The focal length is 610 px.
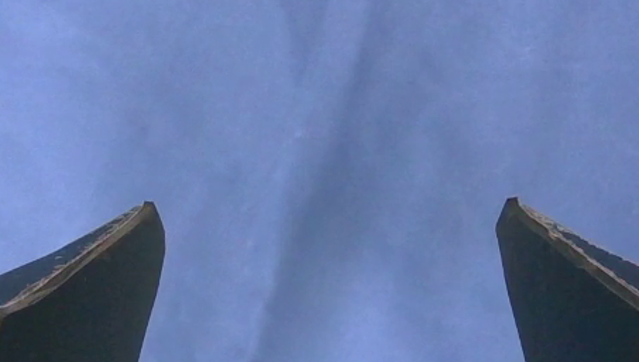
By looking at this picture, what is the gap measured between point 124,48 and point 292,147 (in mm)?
74

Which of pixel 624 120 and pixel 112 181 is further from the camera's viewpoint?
pixel 624 120

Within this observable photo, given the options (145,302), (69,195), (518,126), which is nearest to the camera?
(145,302)

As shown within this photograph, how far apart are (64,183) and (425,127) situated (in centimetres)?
14.1

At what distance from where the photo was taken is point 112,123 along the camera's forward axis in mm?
232

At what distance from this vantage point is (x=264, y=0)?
0.782 ft

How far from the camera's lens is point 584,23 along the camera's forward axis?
0.255 m

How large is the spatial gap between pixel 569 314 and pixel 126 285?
0.084m

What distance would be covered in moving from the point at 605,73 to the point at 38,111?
9.09 inches

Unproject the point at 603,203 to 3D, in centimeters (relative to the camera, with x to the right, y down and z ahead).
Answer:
(12.1, 0.9, 25.8)

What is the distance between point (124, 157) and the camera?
0.762ft

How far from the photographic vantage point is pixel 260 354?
0.787ft

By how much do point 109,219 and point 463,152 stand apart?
142 mm

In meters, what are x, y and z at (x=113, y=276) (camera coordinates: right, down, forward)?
(-0.039, 0.018, 0.117)

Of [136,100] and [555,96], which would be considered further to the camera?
[555,96]

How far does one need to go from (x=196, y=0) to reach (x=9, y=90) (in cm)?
7.7

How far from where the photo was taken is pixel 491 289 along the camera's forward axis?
252 mm

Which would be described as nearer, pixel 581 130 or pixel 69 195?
pixel 69 195

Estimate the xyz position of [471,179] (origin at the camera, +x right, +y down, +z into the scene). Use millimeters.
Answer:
(63, -1, 250)

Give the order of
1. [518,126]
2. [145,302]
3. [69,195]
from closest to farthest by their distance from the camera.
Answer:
[145,302]
[69,195]
[518,126]

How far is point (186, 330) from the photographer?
23.6 cm

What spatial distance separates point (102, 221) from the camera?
0.231 metres

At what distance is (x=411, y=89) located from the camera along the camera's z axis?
24.6cm
